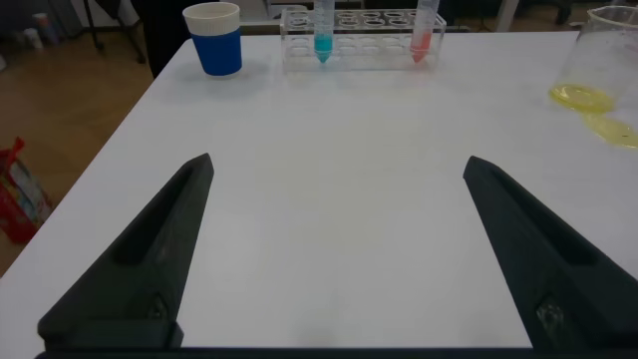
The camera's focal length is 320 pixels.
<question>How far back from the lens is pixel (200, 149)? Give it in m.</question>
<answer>0.365 m.</answer>
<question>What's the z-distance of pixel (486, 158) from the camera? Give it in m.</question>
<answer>0.349 m.</answer>
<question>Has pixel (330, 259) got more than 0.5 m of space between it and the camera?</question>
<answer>No.</answer>
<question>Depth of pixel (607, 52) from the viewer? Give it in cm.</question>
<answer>36.5 cm.</answer>
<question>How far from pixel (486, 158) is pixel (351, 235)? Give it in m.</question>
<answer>0.186 m.</answer>
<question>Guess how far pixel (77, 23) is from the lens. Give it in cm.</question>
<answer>271.5 cm.</answer>
